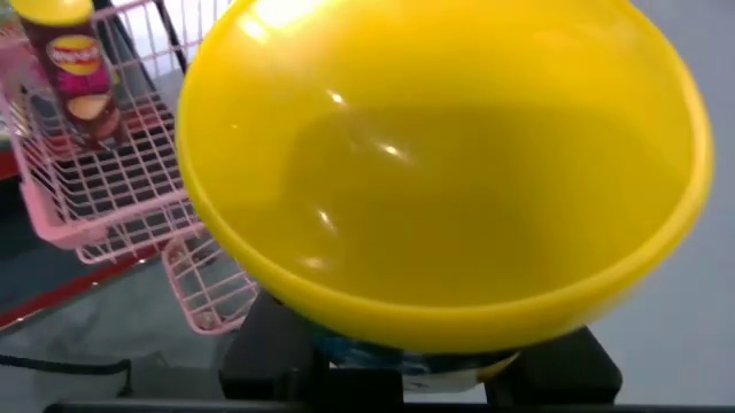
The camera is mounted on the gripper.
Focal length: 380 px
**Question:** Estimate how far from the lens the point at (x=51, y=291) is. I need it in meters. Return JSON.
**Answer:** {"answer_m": 0.906}

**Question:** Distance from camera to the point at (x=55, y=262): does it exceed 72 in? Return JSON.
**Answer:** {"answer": false}

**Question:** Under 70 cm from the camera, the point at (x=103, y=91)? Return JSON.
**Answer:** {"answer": true}

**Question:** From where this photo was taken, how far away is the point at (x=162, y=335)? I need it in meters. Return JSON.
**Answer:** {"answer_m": 0.986}

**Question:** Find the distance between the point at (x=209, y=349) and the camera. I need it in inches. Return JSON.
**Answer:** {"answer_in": 38.9}

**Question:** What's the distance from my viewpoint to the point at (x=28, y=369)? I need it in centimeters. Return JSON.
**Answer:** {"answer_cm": 92.1}

